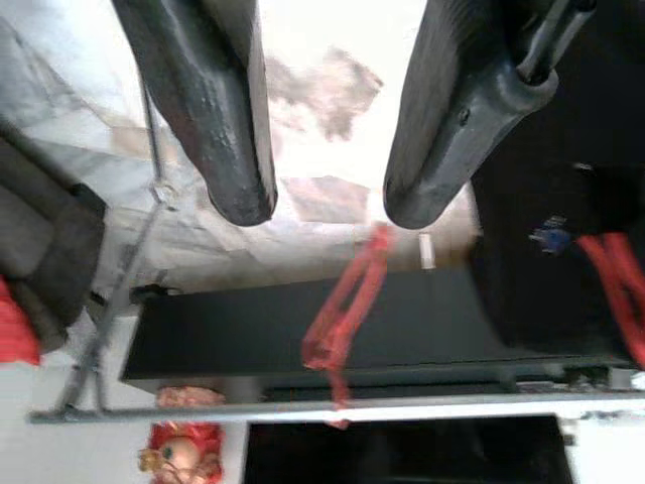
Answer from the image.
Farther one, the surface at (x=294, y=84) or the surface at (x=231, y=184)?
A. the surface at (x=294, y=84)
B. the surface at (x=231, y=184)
A
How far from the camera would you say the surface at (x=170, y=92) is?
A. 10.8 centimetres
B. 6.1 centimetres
B
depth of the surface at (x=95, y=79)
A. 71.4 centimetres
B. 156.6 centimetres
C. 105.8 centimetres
C
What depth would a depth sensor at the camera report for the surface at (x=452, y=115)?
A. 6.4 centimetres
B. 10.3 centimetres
A
